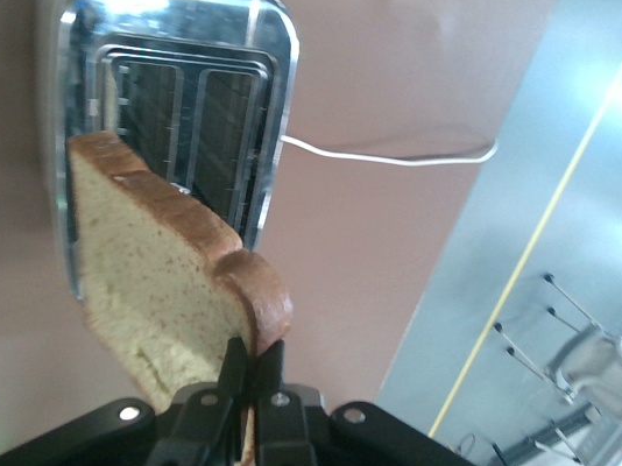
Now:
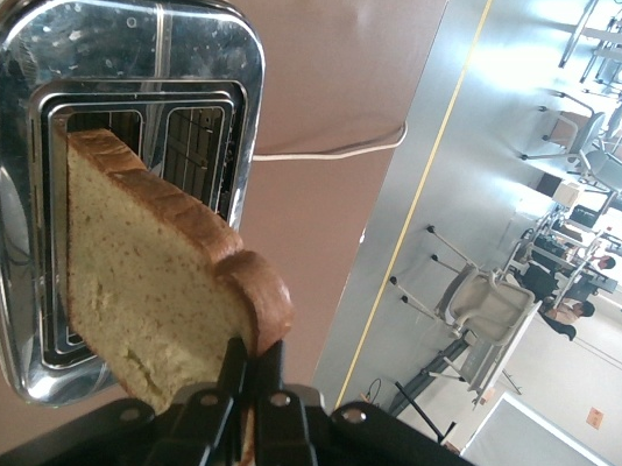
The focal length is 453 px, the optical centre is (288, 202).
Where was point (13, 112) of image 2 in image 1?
[79, 55]
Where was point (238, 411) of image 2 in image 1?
on the gripper
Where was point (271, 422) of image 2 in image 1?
on the gripper
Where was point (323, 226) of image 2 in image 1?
[394, 234]
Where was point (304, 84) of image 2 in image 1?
[379, 88]
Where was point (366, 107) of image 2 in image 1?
[448, 119]
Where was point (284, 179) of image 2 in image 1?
[354, 179]
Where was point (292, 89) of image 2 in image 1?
[366, 91]
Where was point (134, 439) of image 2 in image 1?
on the gripper
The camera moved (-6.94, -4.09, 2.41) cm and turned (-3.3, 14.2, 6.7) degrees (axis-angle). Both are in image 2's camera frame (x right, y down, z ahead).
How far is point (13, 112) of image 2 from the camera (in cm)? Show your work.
In image 1: (79, 55)
Lens distortion: small
Corrected for the turn = (79, 55) rotated by (3.3, -14.2, -6.7) degrees = (-107, 35)
Shift in x = -107 - 13 = -120 px
Pixels from centre = -107 - 288 = -395 px
Depth = (focal length * move right - pixels from centre * move ahead) / shift = (453 * (-6.94) - (-395) * 2.41) / (-120) = (-3143.82 - (-951.95)) / (-120) = -2191.87 / (-120) = 18.3 cm
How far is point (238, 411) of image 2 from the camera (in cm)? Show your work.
In image 1: it moves with the camera, so can't triangulate
Depth ≈ 12.6 cm
